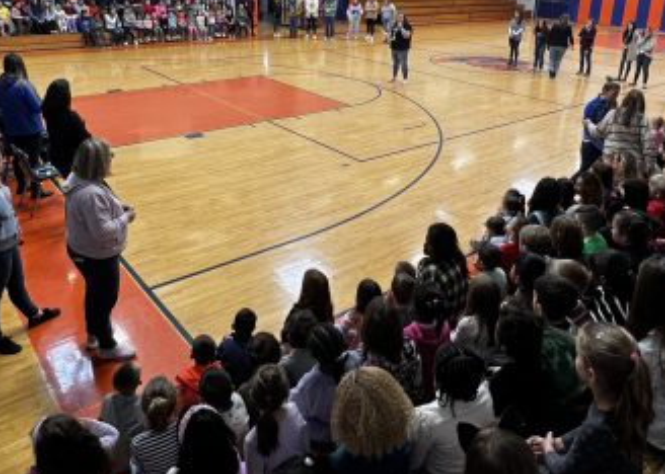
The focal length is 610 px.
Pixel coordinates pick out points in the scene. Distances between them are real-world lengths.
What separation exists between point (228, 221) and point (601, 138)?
3821 mm

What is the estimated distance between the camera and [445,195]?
6.70m

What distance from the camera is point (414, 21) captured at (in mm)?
22610

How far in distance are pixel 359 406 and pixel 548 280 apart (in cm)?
127

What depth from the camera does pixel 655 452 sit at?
8.34ft

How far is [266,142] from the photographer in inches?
328

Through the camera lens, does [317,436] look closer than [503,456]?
No

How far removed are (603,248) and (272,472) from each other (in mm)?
2332

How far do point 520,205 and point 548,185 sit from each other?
305 mm

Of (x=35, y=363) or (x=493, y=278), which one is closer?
(x=493, y=278)

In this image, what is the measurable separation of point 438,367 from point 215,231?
3.79 m

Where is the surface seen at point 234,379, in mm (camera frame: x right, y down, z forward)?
(-488, 696, 3277)

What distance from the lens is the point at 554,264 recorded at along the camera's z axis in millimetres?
3126

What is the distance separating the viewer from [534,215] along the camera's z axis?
4.42 meters

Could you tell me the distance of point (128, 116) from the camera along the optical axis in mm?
9362

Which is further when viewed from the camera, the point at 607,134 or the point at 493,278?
the point at 607,134

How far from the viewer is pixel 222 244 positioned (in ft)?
18.4

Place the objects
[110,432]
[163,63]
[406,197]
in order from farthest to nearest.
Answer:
[163,63]
[406,197]
[110,432]

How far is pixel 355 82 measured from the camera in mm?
12274

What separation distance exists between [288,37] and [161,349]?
51.8ft

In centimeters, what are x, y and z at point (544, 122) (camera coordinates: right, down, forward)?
(343, -188, 953)

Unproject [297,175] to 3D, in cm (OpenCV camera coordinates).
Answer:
(-40, -77, 719)

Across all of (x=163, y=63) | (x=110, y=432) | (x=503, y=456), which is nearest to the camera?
(x=503, y=456)
